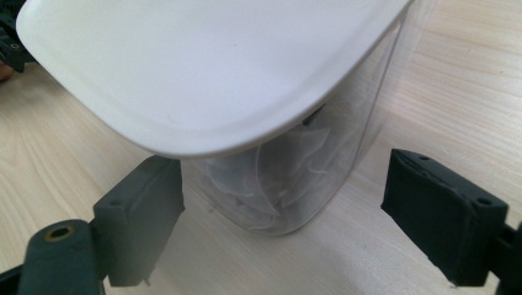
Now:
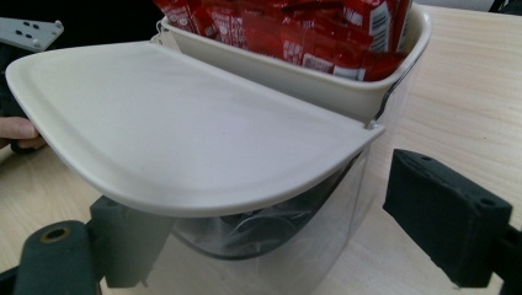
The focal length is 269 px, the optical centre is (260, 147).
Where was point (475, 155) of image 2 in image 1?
[491, 89]
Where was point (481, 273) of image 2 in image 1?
on the gripper
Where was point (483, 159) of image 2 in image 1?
[499, 93]
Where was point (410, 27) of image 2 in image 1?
out of view
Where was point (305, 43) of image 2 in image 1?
out of view
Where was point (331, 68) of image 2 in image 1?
out of view
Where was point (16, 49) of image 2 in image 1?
out of view
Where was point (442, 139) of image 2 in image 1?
[455, 74]
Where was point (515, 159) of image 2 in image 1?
out of view
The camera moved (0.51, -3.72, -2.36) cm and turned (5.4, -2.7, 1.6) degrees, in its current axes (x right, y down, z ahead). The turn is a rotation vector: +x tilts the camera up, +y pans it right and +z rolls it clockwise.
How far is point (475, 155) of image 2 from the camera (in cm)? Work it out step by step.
Same point in image 1: (491, 89)
Lens distortion: small
With the camera's turn undone = (491, 89) rotated by (-5.4, 2.7, -1.6) degrees = (508, 106)
Parallax in y = 106 - 155 = -49 px
Pixels from centre = 106 - 147 = -41 px
Depth = (focal length · move down - pixels from centre · move ahead) / parallax = (269 · (-3.72) - (-41) · (-2.36)) / (-49) = (-1000.68 - 96.76) / (-49) = -1097.44 / (-49) = 22.4 cm
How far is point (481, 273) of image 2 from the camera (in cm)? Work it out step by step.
Same point in image 1: it moves with the camera, so can't triangulate
Depth ≈ 6.8 cm
